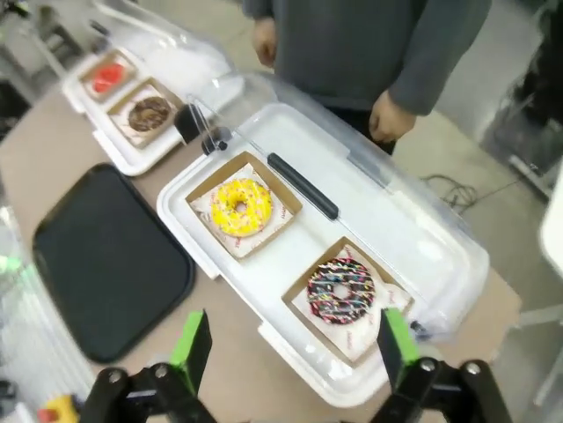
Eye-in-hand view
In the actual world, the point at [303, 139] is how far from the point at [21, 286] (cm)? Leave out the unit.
82.8
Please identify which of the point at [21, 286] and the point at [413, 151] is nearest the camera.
point at [21, 286]
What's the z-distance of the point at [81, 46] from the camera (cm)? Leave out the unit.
209.3
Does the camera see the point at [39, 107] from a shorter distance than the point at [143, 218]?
No
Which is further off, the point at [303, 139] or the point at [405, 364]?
point at [303, 139]
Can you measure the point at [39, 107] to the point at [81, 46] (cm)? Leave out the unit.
212.6
